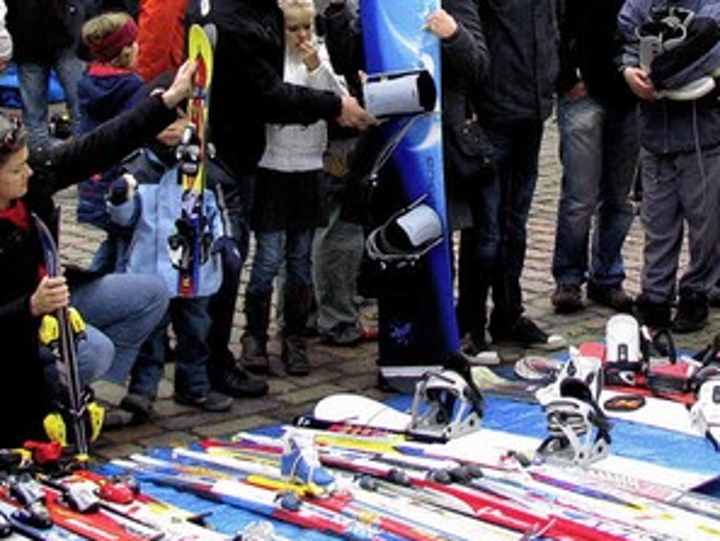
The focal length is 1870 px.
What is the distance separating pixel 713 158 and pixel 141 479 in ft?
10.2

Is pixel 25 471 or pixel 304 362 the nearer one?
pixel 25 471

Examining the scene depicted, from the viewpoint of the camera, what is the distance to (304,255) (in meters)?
7.12

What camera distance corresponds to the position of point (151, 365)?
259 inches

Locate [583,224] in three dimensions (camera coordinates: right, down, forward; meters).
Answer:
(0.97, -0.20, 8.07)

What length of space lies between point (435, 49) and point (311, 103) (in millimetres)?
580

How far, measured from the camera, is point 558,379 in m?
6.32

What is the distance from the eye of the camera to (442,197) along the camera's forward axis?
691 centimetres

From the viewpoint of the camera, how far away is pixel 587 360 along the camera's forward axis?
6.49 metres

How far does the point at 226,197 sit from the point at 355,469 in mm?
1376

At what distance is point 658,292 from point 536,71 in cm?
110

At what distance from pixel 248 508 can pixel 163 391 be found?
5.10 feet

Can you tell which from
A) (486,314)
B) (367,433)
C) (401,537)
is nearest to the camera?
(401,537)

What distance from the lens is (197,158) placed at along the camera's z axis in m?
6.32

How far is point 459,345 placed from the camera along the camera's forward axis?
7.07 meters

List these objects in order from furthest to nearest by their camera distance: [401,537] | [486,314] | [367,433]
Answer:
[486,314], [367,433], [401,537]

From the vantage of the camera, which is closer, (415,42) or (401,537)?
(401,537)

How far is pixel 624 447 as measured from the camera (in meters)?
6.16

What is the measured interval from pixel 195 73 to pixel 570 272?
2547mm

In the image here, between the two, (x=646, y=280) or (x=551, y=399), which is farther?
(x=646, y=280)

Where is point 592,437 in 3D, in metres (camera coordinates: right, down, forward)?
(0.74, 0.53, 5.91)

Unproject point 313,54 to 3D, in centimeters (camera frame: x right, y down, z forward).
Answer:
(-17, -80, 694)

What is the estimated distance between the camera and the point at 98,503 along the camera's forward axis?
5308 mm
